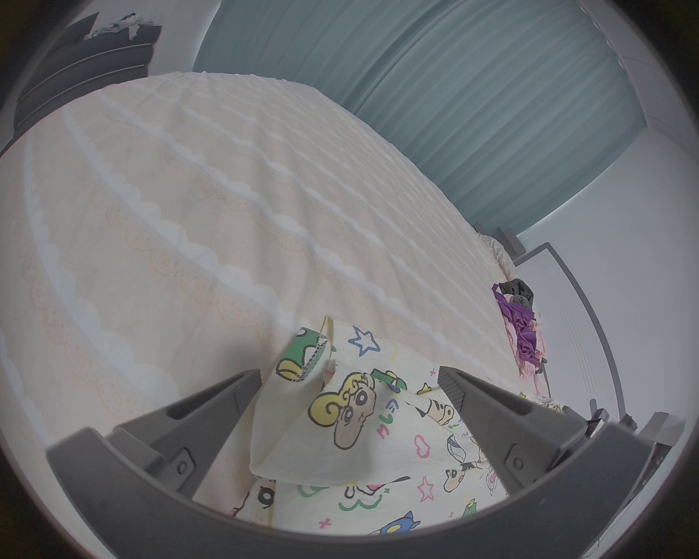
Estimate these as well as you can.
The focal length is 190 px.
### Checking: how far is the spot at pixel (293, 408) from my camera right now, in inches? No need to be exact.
4 in

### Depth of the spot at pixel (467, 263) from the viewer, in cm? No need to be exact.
52 cm

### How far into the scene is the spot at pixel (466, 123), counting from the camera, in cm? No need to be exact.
91 cm

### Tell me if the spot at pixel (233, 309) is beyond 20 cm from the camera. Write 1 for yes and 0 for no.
0

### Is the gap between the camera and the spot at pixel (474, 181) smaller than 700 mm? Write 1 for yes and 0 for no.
0

